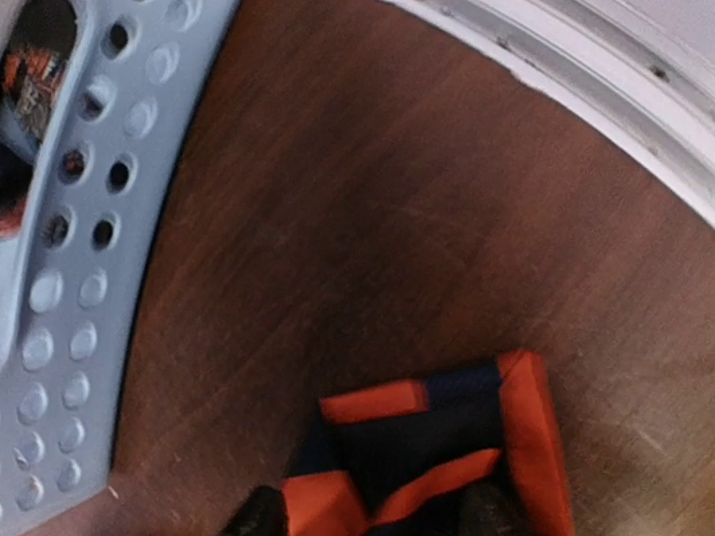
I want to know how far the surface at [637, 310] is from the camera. 8.7 cm
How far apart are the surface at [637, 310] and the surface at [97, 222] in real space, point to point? 12.5 cm
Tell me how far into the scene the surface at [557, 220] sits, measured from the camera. 9.3 cm
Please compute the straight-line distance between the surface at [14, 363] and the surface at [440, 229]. 10.2 cm
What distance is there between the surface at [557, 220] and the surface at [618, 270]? 1.8 cm
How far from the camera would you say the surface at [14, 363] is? 8.1 cm
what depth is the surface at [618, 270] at 8.9 cm
